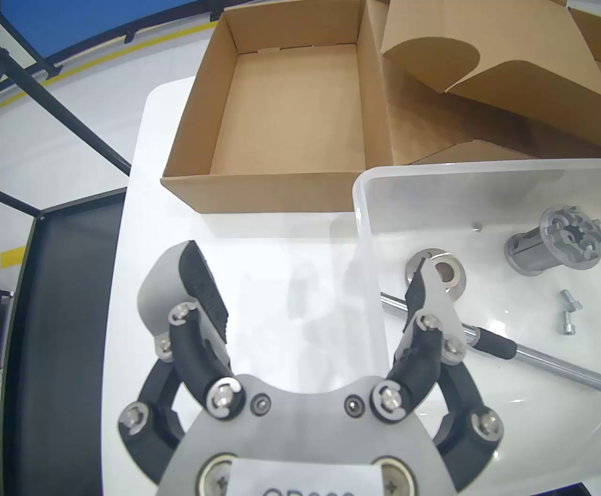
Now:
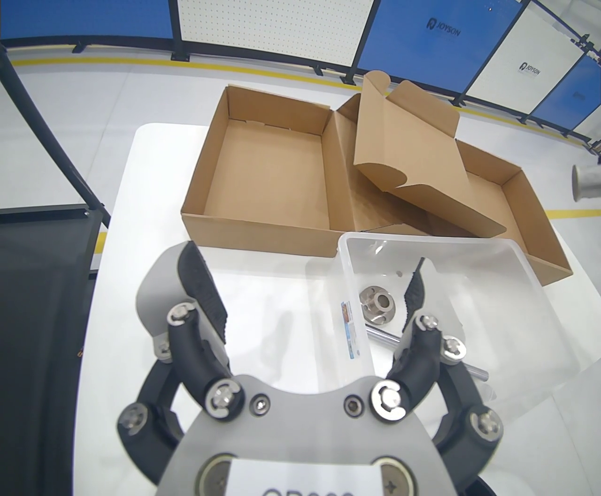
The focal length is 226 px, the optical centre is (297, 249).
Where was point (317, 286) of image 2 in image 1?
[345, 252]
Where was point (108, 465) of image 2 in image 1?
hidden
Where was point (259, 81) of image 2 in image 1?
hidden
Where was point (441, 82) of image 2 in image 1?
out of view
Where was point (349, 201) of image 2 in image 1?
[386, 122]
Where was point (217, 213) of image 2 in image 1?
[220, 171]
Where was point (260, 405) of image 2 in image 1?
on the gripper
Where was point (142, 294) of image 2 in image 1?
on the gripper
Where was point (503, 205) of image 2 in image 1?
out of view
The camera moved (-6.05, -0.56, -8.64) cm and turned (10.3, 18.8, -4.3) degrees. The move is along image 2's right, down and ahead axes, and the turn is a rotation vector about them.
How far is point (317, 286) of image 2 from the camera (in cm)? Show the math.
In image 1: (345, 252)
Lens distortion: small
Corrected for the turn = (345, 252) rotated by (-10.3, -18.8, 4.3) degrees = (268, 294)
Shift in x = 268 − 317 = -49 px
Pixels from centre = 268 − 297 = -29 px
Depth = (focal length × move right − pixels from centre × move ahead) / shift = (226 × (-6.05) − (-29) × (-8.64)) / (-49) = (-1367.3 − 250.56) / (-49) = -1617.86 / (-49) = 33.0 cm
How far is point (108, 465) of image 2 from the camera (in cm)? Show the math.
In image 1: hidden, so can't triangulate
Depth ≈ 19.6 cm
